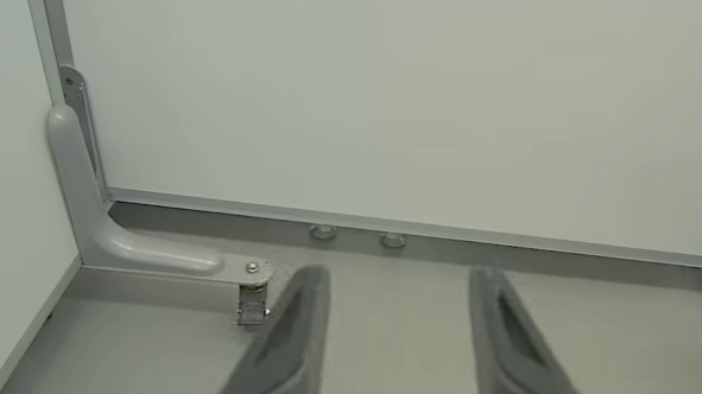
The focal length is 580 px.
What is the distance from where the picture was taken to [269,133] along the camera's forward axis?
0.672 meters

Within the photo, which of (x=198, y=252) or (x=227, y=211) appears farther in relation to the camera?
(x=227, y=211)

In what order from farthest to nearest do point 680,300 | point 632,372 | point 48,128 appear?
point 680,300
point 632,372
point 48,128

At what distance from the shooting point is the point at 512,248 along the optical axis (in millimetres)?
830

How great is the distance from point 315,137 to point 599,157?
33.2 centimetres

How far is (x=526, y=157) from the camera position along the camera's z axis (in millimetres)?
681

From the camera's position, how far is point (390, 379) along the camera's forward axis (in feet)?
2.031

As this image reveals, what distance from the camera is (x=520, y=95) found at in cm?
64.0

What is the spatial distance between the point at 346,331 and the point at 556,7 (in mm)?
414

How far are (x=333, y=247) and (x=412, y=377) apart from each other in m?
0.236

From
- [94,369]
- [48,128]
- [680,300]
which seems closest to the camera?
[48,128]

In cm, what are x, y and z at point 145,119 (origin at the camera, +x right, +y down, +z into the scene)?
(-22.7, -8.5, 66.6)

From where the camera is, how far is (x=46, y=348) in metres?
0.607

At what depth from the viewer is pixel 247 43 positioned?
24.29 inches

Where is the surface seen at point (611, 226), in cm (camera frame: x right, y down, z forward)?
(33.3, 3.7, 73.0)

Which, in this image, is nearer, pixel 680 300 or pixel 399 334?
pixel 399 334

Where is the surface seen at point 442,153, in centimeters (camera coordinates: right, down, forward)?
(10.6, -5.0, 68.1)

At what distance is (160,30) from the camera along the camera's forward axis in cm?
61.1

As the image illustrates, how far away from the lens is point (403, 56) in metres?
0.620

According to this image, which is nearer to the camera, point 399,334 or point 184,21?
point 184,21

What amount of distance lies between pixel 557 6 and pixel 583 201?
245 mm

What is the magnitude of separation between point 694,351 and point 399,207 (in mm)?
416

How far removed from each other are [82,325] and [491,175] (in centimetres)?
49.3
